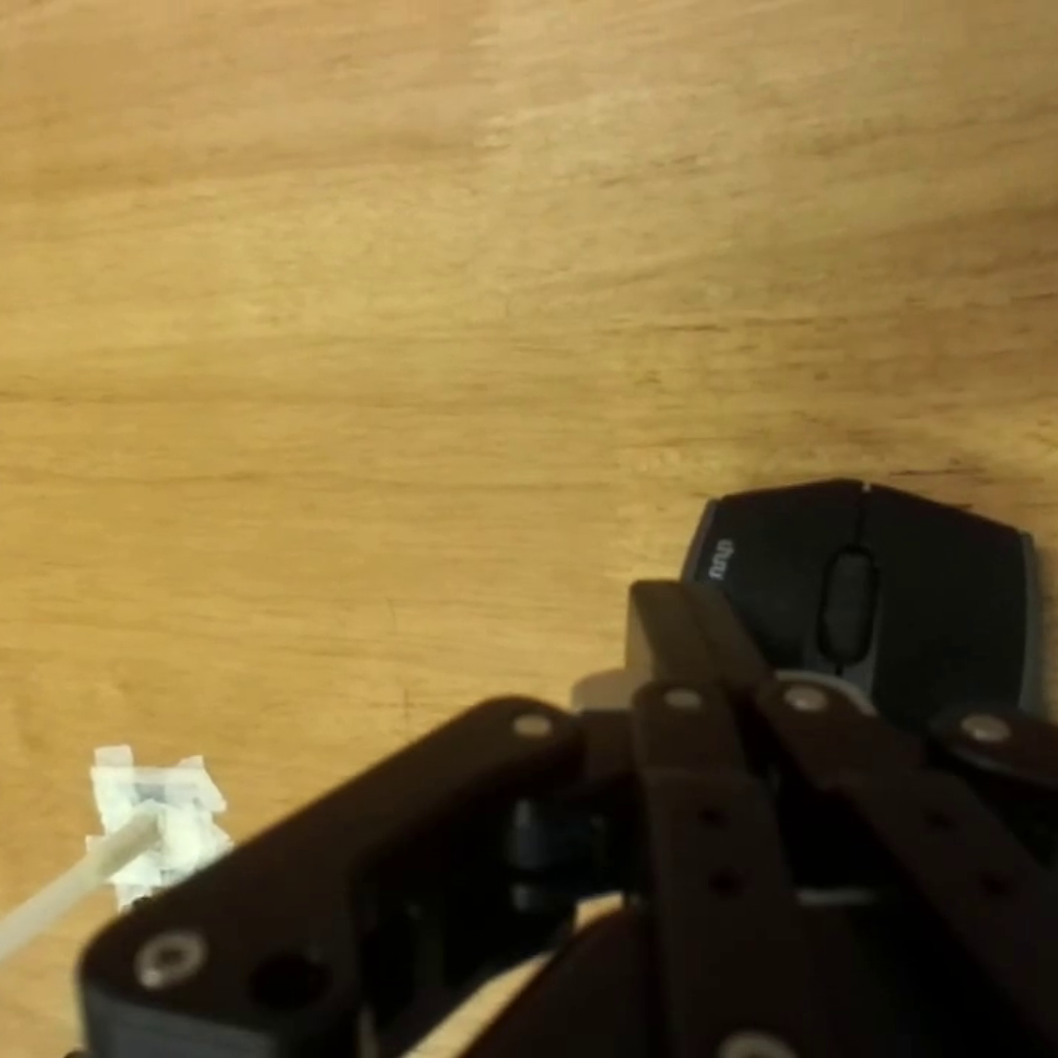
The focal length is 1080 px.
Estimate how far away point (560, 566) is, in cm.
22.5
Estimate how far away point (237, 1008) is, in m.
0.084
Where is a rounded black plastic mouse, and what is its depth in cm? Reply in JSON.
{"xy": [938, 594], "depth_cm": 18.4}
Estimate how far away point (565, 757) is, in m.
0.118
